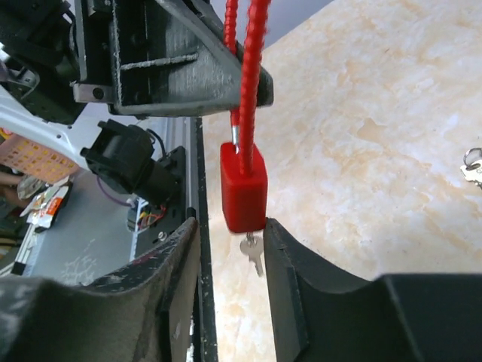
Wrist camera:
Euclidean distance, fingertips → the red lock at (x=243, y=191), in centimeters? 3.2
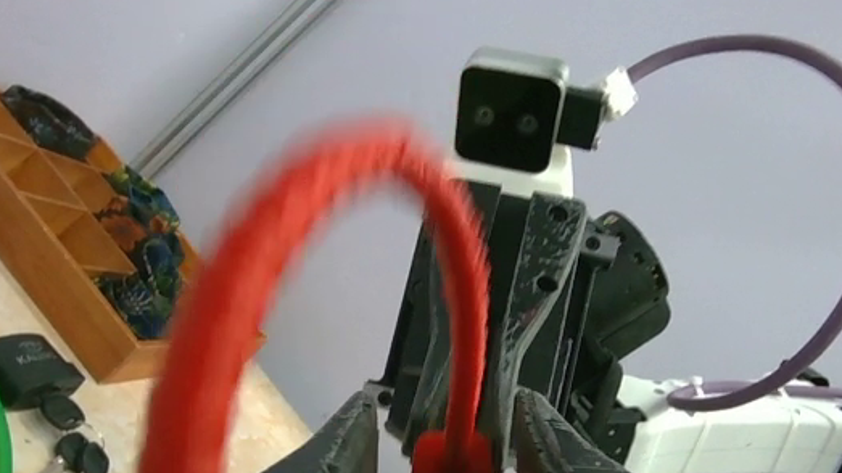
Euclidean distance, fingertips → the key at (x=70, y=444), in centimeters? 38.5
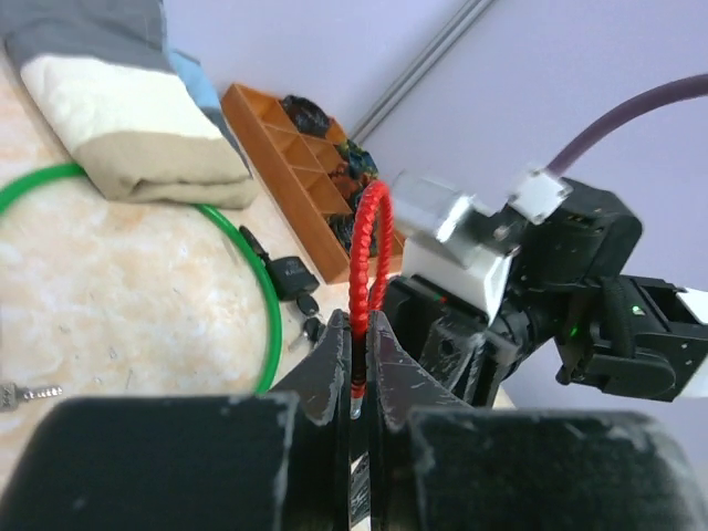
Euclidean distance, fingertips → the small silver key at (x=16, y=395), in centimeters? 26.4
